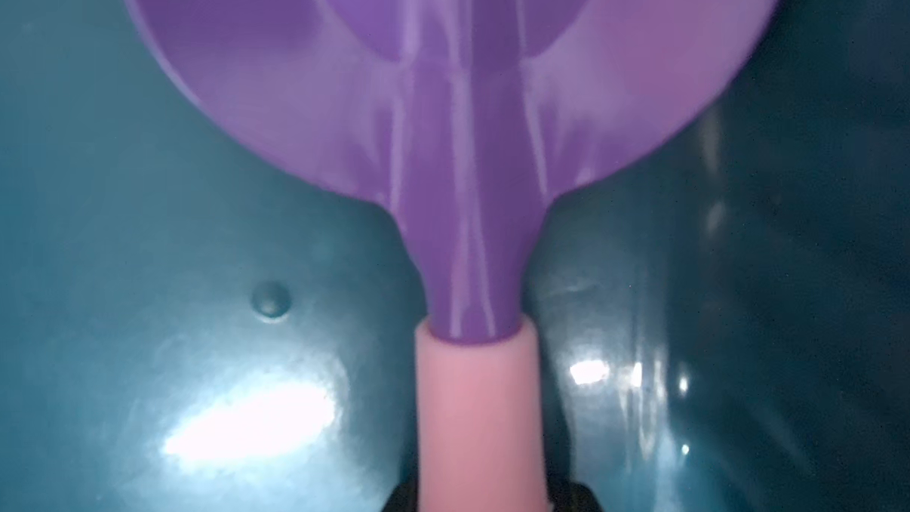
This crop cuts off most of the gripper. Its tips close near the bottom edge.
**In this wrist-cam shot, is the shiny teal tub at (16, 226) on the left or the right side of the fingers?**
Left

